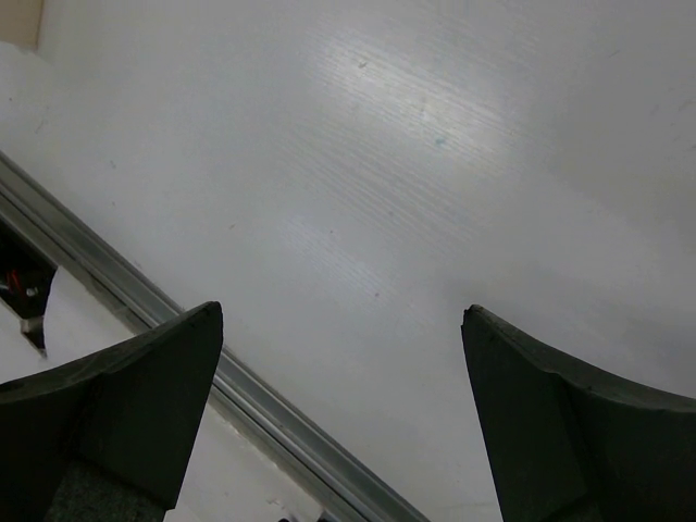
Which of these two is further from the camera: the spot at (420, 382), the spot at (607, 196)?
the spot at (420, 382)

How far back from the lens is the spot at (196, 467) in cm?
45 cm

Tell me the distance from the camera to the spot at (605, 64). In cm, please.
24 cm

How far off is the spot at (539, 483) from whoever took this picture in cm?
9 cm

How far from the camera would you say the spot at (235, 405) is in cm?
42 cm

